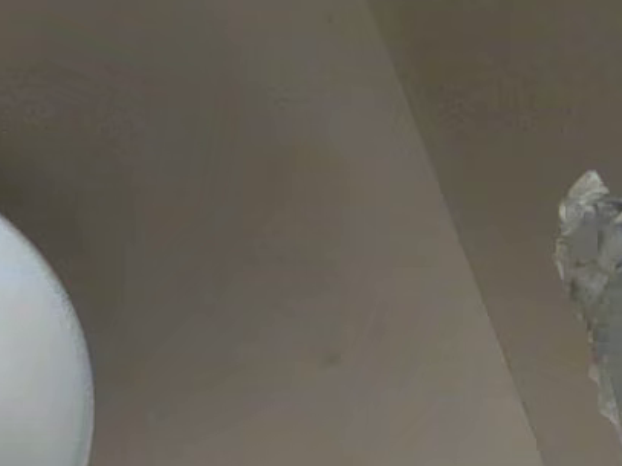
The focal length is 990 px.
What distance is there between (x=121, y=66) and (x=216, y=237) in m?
0.076

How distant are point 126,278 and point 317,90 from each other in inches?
4.12

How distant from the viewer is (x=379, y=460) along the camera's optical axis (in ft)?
0.878

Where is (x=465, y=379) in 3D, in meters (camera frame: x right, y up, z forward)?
(0.043, -0.042, 0.290)

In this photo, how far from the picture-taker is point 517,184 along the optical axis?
28.7 centimetres

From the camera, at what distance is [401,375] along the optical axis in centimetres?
28.6

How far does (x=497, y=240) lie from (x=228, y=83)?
0.347ft

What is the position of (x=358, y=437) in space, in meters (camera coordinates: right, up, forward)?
(0.012, -0.055, 0.270)

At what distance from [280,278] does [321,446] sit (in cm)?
5.5

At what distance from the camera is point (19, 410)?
19.8 cm

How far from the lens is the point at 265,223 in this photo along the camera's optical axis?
0.306 m

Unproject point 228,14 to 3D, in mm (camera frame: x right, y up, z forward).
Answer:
(-31, 79, 361)

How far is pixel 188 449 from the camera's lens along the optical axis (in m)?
0.254

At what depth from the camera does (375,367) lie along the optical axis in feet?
0.936

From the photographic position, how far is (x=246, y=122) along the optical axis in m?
0.330

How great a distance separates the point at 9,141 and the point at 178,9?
8.8 centimetres

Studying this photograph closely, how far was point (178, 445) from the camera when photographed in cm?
25.4

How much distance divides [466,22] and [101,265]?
5.22 inches
